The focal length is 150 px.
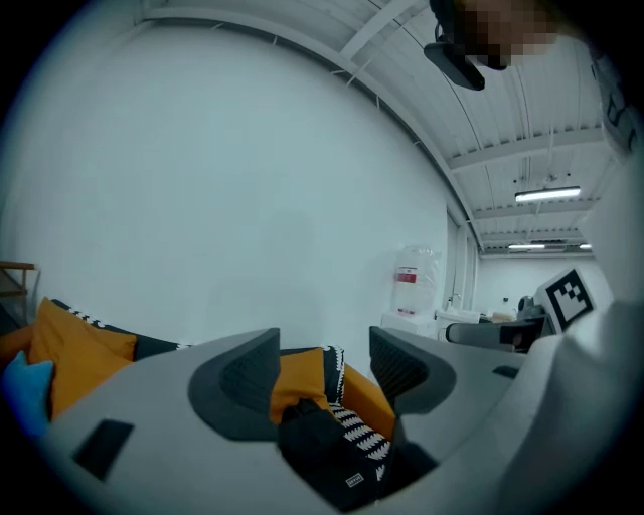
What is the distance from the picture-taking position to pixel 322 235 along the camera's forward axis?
29.58 inches

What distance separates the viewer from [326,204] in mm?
768

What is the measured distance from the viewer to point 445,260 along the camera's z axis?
1.73m

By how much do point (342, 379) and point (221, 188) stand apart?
1058 mm

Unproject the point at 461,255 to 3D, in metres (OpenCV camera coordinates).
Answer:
(2.980, 0.013, 2.678)

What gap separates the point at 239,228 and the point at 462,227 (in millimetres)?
4148

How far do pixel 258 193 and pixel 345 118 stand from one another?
898 millimetres

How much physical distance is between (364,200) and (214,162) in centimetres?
82.8

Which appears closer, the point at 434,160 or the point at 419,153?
the point at 419,153

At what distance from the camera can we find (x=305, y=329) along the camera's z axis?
2.254 ft

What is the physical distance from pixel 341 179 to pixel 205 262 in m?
0.79

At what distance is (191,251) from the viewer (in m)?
0.46

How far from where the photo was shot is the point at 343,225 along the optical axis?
2.697 ft

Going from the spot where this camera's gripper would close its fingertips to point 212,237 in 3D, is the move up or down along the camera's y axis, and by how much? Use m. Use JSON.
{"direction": "up", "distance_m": 0.120}

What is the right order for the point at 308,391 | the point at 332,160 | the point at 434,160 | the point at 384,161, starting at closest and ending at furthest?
the point at 308,391, the point at 332,160, the point at 384,161, the point at 434,160

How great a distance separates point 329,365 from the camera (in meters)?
0.65

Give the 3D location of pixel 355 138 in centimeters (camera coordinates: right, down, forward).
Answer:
(21.5, -83.3, 91.0)

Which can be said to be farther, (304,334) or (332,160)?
(332,160)

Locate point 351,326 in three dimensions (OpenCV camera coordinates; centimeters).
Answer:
(15.5, 41.9, 83.9)

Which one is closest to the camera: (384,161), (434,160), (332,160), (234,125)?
(234,125)

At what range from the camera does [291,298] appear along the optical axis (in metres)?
0.66

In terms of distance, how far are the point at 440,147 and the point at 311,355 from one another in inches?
103.03

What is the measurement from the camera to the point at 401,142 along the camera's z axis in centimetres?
127.2

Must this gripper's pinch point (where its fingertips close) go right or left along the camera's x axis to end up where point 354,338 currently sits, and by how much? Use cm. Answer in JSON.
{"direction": "right", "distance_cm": 17.1}

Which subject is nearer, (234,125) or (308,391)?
(308,391)

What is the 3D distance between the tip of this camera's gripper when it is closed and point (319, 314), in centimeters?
66.7

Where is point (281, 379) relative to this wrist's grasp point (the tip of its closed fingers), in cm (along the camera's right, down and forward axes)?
(-16.6, 39.2, 33.2)
